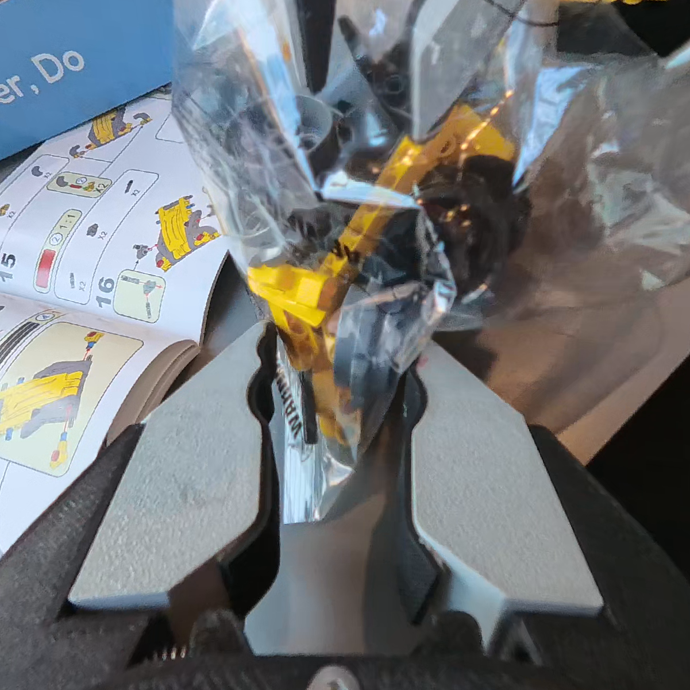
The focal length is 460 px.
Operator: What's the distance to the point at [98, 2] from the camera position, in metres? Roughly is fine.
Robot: approximately 0.20 metres
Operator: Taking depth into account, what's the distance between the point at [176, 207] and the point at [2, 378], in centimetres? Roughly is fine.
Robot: approximately 9 centimetres
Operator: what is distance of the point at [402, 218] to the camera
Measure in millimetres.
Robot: approximately 87 millimetres
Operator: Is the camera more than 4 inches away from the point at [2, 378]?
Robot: yes
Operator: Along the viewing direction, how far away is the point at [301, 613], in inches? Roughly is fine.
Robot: approximately 5 inches
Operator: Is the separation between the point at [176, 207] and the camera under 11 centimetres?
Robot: no
